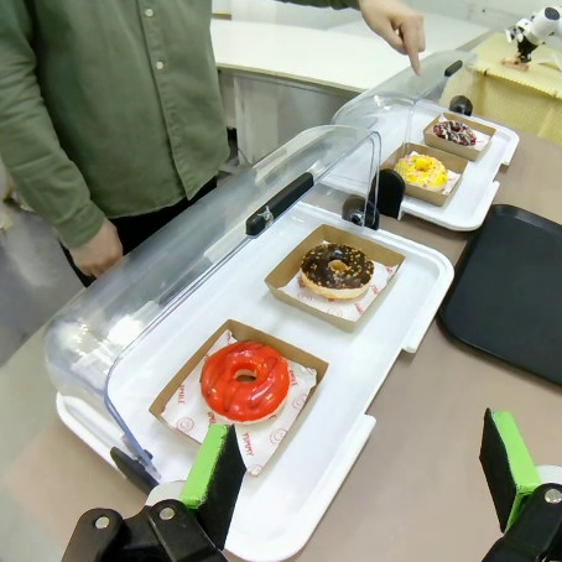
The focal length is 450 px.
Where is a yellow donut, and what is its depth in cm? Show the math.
Location: (423, 171)
Endpoints: (397, 162), (446, 179)
Size in pixels = √((446 - 397)² + (179 - 162)²) = 52 px
Actual size ≈ 9.1 cm
Depth = focal length · actual size / size in pixels = 450 · 9.1 / 52 = 78.8 cm
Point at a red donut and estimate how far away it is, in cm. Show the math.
Location: (250, 397)
Endpoints: (201, 381), (289, 381)
Size in pixels = 289 - 201 = 88 px
Actual size ≈ 8.9 cm
Depth = focal length · actual size / size in pixels = 450 · 8.9 / 88 = 45.5 cm
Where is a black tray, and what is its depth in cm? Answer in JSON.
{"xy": [534, 295], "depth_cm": 59.9}
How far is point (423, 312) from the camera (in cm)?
53.7
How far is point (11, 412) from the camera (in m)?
1.334
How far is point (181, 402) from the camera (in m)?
0.442
